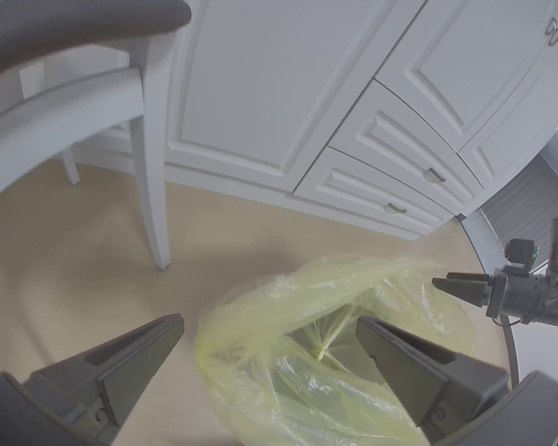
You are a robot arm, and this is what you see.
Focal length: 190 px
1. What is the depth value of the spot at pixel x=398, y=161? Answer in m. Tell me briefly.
0.477 meters.
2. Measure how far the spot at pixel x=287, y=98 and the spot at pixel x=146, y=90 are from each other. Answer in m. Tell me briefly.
~0.300 meters
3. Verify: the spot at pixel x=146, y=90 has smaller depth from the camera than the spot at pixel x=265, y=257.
Yes
